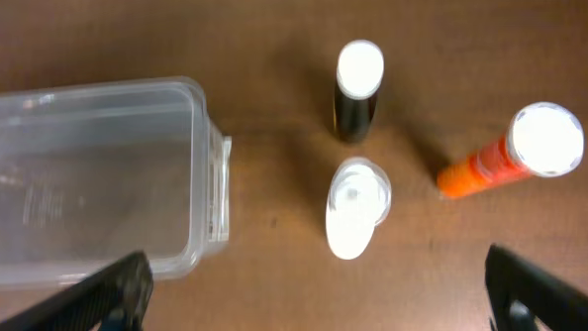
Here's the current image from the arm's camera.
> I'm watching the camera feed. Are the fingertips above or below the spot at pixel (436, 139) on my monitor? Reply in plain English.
In the image, the fingertips are below the spot at pixel (436, 139).
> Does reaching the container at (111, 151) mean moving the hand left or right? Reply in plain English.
Left, judging by the image.
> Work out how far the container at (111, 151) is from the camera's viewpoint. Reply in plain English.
The container at (111, 151) sits about 12.8 inches away.
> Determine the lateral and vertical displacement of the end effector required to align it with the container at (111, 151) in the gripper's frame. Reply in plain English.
Move the gripper 7.8 inches to the left and 2.5 inches down.
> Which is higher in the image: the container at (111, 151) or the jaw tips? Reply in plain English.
In the image, the container at (111, 151) appears higher than the jaw tips.
